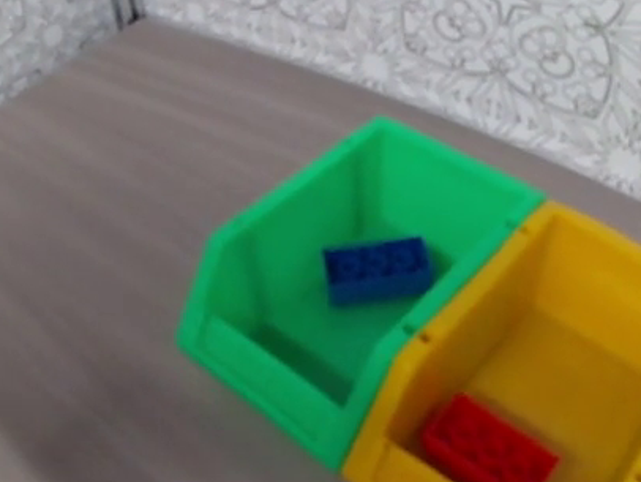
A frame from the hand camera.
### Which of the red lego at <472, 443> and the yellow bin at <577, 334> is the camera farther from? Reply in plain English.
The yellow bin is further.

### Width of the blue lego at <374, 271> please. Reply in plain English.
Something like 37 mm.

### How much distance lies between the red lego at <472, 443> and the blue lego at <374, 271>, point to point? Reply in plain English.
I'd say 127 mm.

